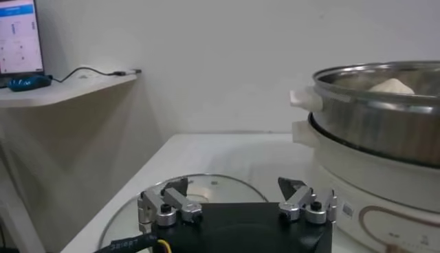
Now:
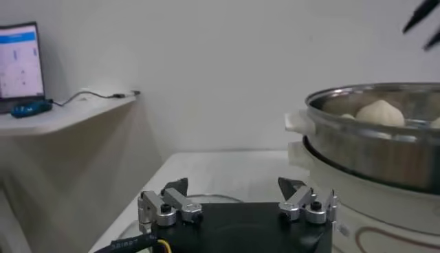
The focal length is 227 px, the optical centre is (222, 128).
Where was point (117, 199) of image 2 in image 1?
[118, 179]
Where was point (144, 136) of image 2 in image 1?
[145, 116]
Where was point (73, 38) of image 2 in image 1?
[73, 12]
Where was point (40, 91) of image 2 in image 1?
[40, 66]
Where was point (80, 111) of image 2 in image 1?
[79, 86]
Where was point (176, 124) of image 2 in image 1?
[177, 105]
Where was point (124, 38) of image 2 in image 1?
[125, 13]
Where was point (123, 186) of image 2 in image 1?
[124, 166]
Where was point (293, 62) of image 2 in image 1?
[301, 41]
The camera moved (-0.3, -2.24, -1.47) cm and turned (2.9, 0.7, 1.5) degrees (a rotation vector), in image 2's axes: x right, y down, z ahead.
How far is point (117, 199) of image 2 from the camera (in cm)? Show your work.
In image 1: (118, 179)
Lens distortion: small
With the camera's turn undone = (118, 179) rotated by (-2.9, -0.7, -1.5) degrees = (115, 194)
Parallax in y = 194 - 199 = -5 px, too small to triangulate
Estimated depth ≈ 89.9 cm
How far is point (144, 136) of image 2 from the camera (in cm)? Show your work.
In image 1: (145, 116)
Lens distortion: small
With the camera's turn undone = (145, 116) rotated by (-2.9, -0.7, -1.5) degrees = (142, 130)
Parallax in y = 130 - 136 = -6 px, too small to triangulate
Estimated depth ≈ 79.4 cm
